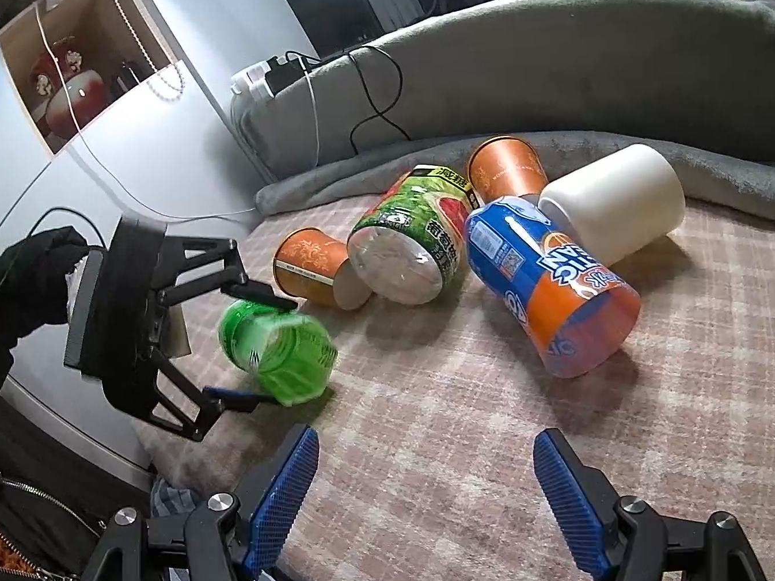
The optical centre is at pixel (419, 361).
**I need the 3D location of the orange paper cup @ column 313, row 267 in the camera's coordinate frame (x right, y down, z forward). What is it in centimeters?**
(-9.1, -6.0, 28.2)

